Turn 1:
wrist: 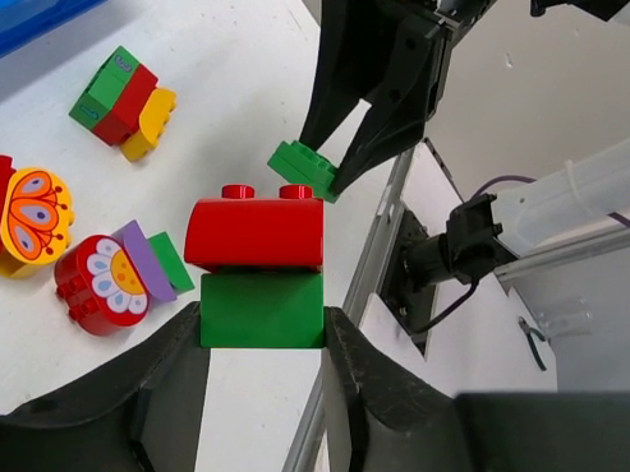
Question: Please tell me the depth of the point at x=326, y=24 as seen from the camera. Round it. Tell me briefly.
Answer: Maybe 13 inches.

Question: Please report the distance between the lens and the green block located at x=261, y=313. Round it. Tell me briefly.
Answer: 5 inches, roughly.

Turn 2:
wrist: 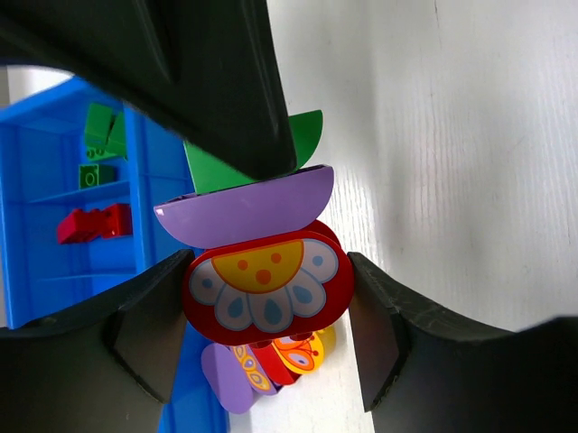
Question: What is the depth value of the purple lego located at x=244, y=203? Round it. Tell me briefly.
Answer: 5 inches or so.

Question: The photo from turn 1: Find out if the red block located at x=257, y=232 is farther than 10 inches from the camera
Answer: no

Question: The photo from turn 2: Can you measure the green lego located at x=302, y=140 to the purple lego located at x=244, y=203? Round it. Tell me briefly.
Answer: Just about 1 inch.

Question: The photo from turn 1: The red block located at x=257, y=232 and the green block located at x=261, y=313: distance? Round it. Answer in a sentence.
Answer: It's about 1 inch.

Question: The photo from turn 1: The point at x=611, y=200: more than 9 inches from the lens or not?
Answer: yes

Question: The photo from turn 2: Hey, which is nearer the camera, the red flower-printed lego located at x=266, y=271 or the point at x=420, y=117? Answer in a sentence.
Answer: The red flower-printed lego located at x=266, y=271 is closer to the camera.

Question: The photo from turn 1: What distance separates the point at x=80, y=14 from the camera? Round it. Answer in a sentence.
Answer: The depth is 16 inches.

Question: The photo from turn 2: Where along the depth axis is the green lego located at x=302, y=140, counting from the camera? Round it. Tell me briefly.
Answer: Depth: 5 inches.

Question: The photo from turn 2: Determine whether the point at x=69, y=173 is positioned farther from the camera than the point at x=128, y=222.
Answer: yes

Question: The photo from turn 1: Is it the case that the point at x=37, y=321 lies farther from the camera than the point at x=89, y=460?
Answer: yes

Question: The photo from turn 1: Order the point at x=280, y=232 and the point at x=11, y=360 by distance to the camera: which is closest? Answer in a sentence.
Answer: The point at x=280, y=232 is nearer the lens.

